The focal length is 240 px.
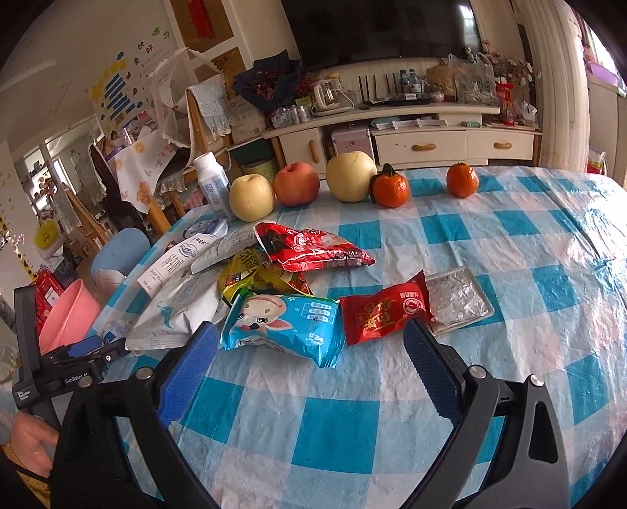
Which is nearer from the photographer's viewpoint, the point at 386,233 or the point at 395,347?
the point at 395,347

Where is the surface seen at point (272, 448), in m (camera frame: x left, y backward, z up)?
(0.028, -0.132, -0.141)

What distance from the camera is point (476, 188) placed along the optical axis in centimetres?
28.4

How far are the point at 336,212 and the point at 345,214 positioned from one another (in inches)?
0.69

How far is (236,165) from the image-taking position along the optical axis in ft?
5.163

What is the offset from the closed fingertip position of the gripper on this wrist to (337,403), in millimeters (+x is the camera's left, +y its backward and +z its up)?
(-19, -23, -72)

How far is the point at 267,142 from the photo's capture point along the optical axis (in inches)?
55.07

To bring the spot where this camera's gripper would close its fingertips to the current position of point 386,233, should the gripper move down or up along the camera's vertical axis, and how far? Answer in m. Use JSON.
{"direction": "up", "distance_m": 0.064}

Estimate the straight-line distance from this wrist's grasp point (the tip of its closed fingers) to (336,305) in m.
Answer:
0.080

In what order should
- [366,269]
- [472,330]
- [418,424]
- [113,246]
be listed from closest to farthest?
[418,424], [472,330], [366,269], [113,246]

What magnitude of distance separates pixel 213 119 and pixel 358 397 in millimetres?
1507

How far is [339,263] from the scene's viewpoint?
23.0 cm

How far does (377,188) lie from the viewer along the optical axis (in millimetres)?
321

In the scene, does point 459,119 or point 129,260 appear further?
point 459,119

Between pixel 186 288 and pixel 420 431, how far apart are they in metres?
0.251

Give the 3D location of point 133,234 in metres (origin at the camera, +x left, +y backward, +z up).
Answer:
(0.626, -0.684, 0.077)

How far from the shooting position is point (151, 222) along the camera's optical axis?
4.271ft

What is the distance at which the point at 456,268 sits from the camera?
0.656 feet

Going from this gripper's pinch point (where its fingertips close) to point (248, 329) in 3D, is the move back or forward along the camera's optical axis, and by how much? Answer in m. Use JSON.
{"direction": "forward", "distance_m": 0.050}

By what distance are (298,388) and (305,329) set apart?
49 mm

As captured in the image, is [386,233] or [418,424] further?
[386,233]

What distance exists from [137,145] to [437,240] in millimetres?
1558

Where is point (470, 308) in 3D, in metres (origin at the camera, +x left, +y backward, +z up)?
(-0.133, -0.165, -0.044)

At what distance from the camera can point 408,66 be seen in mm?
1081

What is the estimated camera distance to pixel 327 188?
0.424 metres

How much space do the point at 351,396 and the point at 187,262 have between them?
279 millimetres

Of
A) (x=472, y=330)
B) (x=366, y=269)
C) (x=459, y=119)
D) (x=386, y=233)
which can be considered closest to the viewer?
(x=472, y=330)
